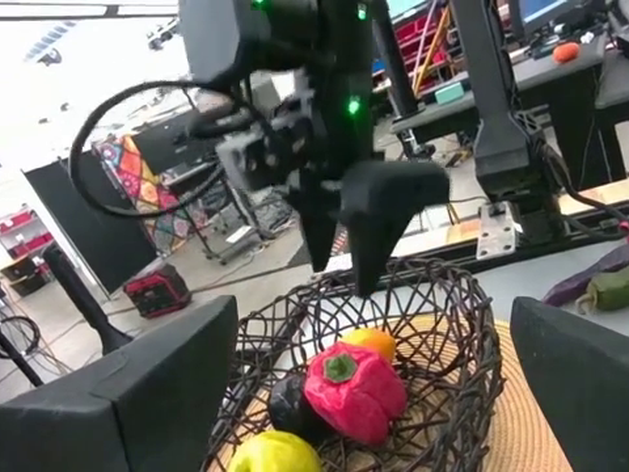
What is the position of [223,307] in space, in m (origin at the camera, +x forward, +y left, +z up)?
(0.098, 0.021, -0.016)

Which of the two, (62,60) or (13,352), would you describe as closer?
(13,352)

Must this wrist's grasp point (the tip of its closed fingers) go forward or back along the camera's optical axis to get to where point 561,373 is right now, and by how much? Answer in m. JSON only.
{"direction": "back", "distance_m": 0.025}

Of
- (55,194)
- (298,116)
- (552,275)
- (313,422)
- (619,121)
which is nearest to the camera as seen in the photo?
(298,116)

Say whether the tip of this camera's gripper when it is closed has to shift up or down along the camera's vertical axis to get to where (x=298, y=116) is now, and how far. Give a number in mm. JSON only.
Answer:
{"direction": "up", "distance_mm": 98}

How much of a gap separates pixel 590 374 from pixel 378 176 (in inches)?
6.84

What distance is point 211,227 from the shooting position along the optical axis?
5.025 m

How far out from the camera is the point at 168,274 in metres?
3.615

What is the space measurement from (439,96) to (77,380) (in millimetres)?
1035

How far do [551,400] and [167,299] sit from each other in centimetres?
379.5

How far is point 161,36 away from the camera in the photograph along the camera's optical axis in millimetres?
4989

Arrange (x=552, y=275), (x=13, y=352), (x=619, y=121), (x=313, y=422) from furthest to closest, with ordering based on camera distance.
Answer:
(x=13, y=352), (x=619, y=121), (x=552, y=275), (x=313, y=422)

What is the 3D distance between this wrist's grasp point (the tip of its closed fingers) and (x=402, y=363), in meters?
0.353

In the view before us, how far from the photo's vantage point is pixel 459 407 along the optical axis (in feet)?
0.741

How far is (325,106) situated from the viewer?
27.7cm

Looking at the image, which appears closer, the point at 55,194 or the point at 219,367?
the point at 219,367

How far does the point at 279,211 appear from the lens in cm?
456.7

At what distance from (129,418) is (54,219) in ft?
15.969

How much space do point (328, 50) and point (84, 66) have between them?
5.343 metres

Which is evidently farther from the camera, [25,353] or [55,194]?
[55,194]

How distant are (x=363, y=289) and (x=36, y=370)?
3436mm

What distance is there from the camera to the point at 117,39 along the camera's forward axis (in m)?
4.776

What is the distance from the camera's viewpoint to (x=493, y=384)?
0.269m

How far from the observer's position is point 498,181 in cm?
48.7

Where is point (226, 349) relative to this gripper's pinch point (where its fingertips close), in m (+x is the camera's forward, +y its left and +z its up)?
(-0.011, 0.036, -0.006)

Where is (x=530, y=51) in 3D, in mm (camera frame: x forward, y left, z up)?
(982, -514, 439)

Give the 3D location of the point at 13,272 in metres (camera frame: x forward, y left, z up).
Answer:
(4.605, 3.158, -0.380)
